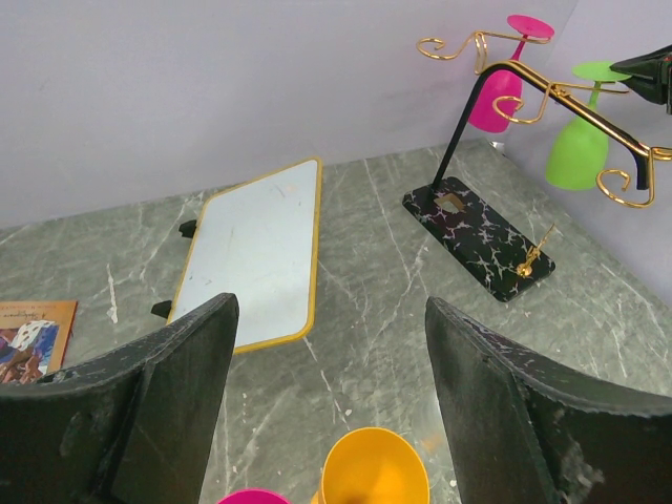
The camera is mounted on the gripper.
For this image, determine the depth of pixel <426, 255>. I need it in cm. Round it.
69 cm
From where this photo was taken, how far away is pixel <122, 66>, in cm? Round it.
52 cm
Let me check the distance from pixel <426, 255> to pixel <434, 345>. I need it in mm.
563 mm
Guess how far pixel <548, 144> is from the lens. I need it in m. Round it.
0.87 m
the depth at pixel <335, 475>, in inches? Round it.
14 in
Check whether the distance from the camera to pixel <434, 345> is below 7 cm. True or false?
false
